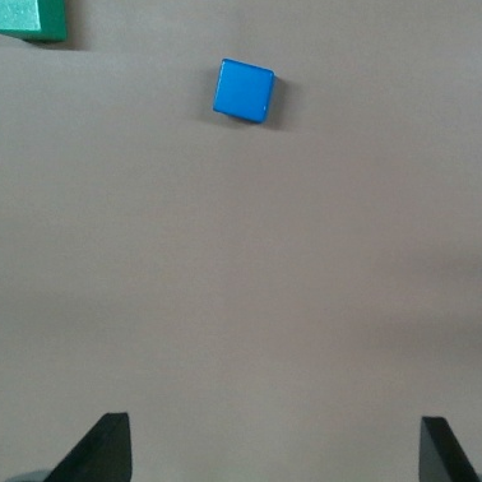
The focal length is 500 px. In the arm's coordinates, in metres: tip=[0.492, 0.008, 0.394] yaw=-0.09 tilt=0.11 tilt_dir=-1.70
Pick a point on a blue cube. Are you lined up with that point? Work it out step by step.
Blue cube: at (242, 84)
Going straight down, the gripper lands at: (301, 223)
Error right in the picture ≈ -0.053 m
Error up in the picture ≈ 0.143 m
Picture right, in the arm's axes = (cos(yaw), sin(yaw)) = (cos(-0.09), sin(-0.09)) = (0.996, -0.090)
Picture up, in the arm's axes = (-sin(yaw), cos(yaw)) = (0.090, 0.996)
Move = error right × picture right + error up × picture up = -0.053 × (0.996, -0.090) + 0.143 × (0.090, 0.996) = (-0.040, 0.147) m
Target = tip + move = (0.492, 0.008) + (-0.040, 0.147) = (0.452, 0.155) m
Length of the move = √((-0.040)² + 0.147²) = 0.152 m
Lined up (within 0.02 m)? 0.152 ≥ 0.02, so no
